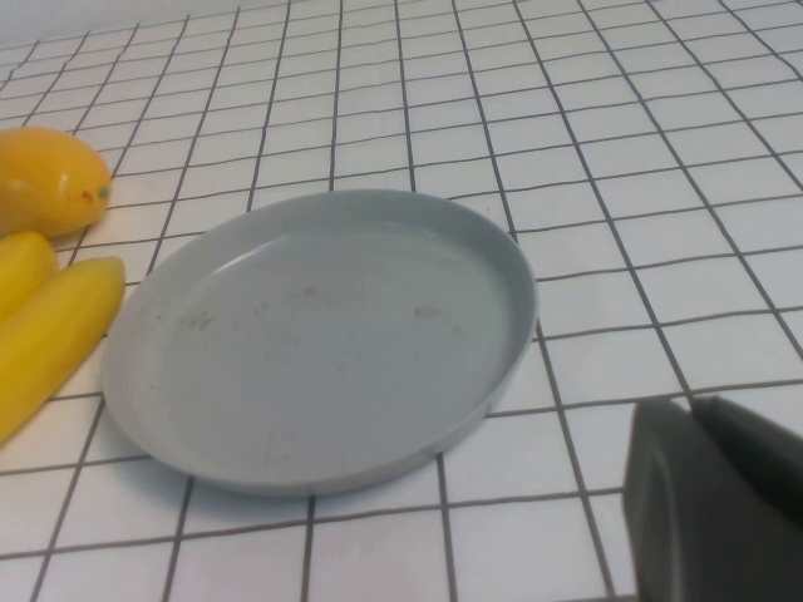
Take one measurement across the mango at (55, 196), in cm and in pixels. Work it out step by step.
Physical span ~ 6.1 cm
Edges: (55, 131), (55, 238)
Span in pixels = 238 - 131 = 107 px
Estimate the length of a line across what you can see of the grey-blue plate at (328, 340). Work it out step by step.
Physical span ~ 18.8 cm
Edges: (107, 342), (530, 342)
Span in pixels = 530 - 107 = 423 px
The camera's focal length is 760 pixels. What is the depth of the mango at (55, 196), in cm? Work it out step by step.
Distance from the camera = focal length * physical span / span in pixels = 760 * 6.1 / 107 = 43.3 cm
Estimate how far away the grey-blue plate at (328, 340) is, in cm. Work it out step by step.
Distance from the camera = focal length * physical span / span in pixels = 760 * 18.8 / 423 = 33.8 cm
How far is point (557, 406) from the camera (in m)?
0.307
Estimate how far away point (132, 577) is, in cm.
27.2
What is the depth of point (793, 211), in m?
0.387
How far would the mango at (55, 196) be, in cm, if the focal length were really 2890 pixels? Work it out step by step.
Distance from the camera = focal length * physical span / span in pixels = 2890 * 6.1 / 107 = 164.8 cm
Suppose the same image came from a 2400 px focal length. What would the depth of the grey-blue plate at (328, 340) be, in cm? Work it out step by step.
Distance from the camera = focal length * physical span / span in pixels = 2400 * 18.8 / 423 = 106.7 cm
